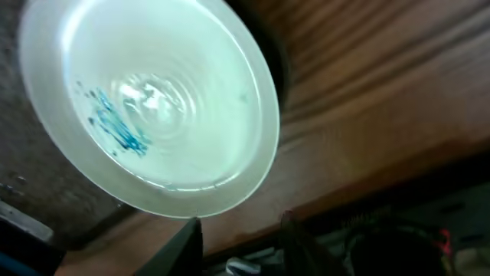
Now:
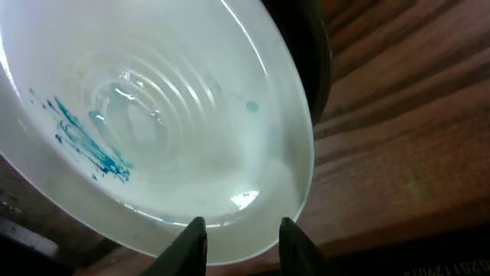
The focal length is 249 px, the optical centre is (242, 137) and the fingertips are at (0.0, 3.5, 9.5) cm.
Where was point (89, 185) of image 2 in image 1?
[109, 160]
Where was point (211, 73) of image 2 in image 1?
[218, 73]
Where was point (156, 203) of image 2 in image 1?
[163, 175]
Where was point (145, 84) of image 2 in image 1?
[172, 82]
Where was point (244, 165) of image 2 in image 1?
[235, 142]
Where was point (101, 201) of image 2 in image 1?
[118, 173]
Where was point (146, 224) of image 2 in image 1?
[154, 191]
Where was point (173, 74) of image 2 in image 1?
[192, 75]
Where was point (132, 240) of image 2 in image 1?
[144, 204]
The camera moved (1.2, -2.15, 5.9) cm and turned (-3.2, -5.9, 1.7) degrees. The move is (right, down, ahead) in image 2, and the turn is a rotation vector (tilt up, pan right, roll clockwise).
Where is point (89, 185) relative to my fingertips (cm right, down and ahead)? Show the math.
Same point in image 1: (109, 160)
Lens distortion: small
With the camera's turn undone = (109, 160) rotated by (3.2, 5.9, -1.7) degrees = (141, 149)
Parallax in x = 141 - 89 = 52 px
Pixels from centre = 141 - 242 = -101 px
Depth = (focal length · move right - pixels from centre · move ahead) / parallax = (249 · 1.2 - (-101) · 5.9) / 52 = (298.8 - (-595.9)) / 52 = 894.7 / 52 = 17.2 cm
Right of the camera = (x - centre x) · depth / focal length = (89 - 242) · 17.2 / 249 = -10.6 cm
Down from the camera = (y - centre y) · depth / focal length = (185 - 137) · 17.2 / 249 = 3.3 cm
Offset = (right, down, depth) - fingertips = (-10.6, 3.3, 17.2) - (0.0, 3.5, 9.5) = (-10.6, -0.2, 7.7) cm
Would the fingertips close on that exact spot? no
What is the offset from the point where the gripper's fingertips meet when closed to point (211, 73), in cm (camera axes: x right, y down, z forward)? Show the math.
Same point in image 1: (218, 73)
Lens distortion: small
With the camera's turn undone = (218, 73) rotated by (3.2, 5.9, -1.7) degrees = (241, 59)
Parallax in x = 241 - 211 = 30 px
Pixels from centre = 241 - 242 = -1 px
Depth = (focal length · move right - pixels from centre · move ahead) / parallax = (249 · 1.2 - (-1) · 5.9) / 30 = (298.8 - (-5.9)) / 30 = 304.7 / 30 = 10.2 cm
Right of the camera = (x - centre x) · depth / focal length = (211 - 242) · 10.2 / 249 = -1.3 cm
Down from the camera = (y - centre y) · depth / focal length = (73 - 137) · 10.2 / 249 = -2.6 cm
Offset = (right, down, depth) - fingertips = (-1.3, -2.6, 10.2) - (0.0, 3.5, 9.5) = (-1.3, -6.1, 0.7) cm
Would the fingertips close on that exact spot? no
